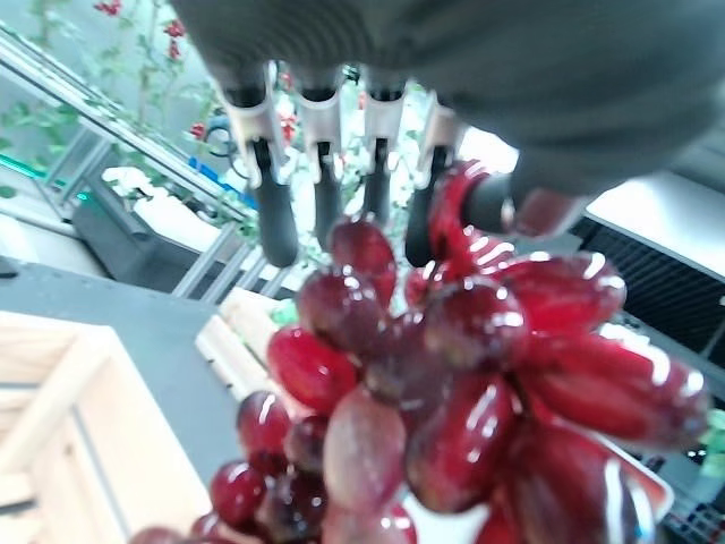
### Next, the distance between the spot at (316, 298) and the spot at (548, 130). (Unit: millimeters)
Approx. 62 millimeters.

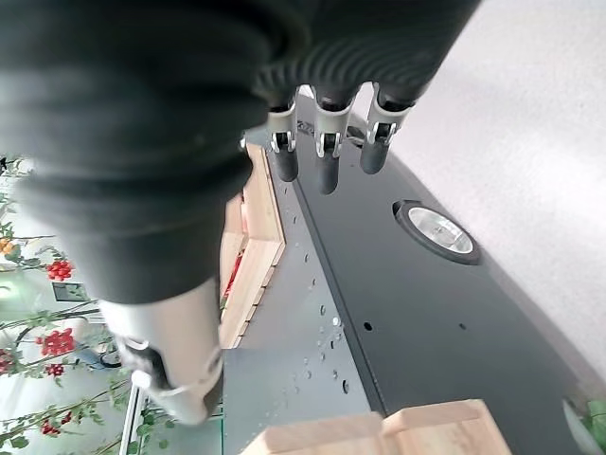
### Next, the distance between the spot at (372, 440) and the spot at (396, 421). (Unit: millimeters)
Approx. 18 millimeters.

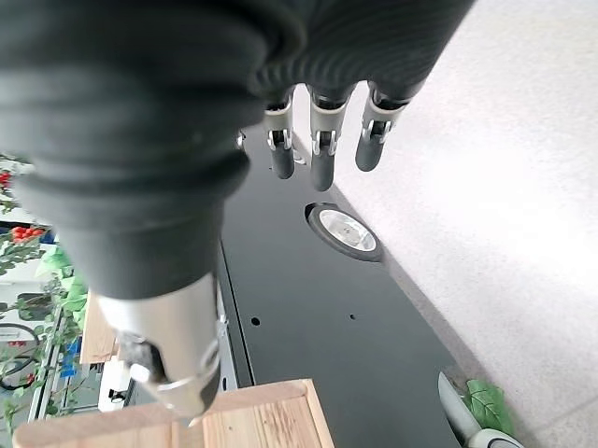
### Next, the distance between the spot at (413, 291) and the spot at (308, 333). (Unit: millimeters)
Approx. 350 millimeters.

